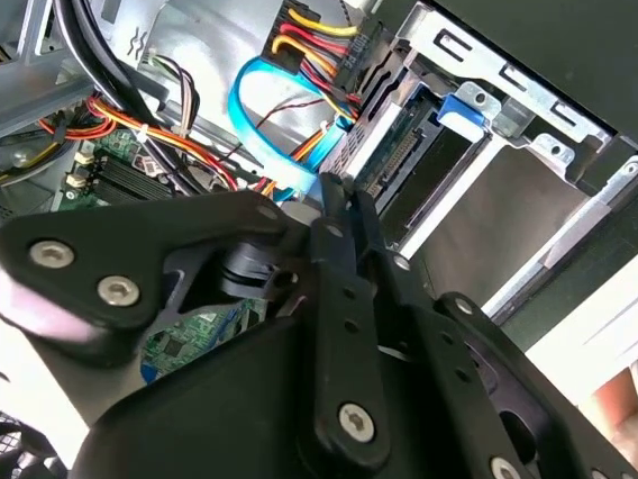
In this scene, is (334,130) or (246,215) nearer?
(246,215)

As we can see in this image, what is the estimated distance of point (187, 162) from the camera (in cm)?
26.8

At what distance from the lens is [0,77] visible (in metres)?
0.187

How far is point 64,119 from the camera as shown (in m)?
0.273

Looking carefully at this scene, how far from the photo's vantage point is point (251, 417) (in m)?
0.067

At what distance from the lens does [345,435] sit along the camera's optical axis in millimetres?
62

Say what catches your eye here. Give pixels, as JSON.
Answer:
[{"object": "wires", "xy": [304, 35]}]

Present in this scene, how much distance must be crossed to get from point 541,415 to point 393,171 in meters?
0.107

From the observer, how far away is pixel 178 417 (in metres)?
0.061

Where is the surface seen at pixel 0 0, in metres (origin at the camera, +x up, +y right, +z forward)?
(0.131, -0.175, 0.236)

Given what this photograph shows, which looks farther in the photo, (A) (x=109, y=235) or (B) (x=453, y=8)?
(B) (x=453, y=8)

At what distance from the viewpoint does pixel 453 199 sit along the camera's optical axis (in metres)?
0.181

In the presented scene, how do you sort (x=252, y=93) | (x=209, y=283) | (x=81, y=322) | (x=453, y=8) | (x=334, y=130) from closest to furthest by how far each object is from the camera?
(x=81, y=322), (x=209, y=283), (x=453, y=8), (x=334, y=130), (x=252, y=93)

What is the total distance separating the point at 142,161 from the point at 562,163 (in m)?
0.263

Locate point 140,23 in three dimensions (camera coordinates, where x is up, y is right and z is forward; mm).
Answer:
(118, -97, 237)

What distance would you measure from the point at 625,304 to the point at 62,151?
47.8 cm

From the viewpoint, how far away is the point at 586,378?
0.443 metres

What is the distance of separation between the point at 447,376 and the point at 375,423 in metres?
0.022
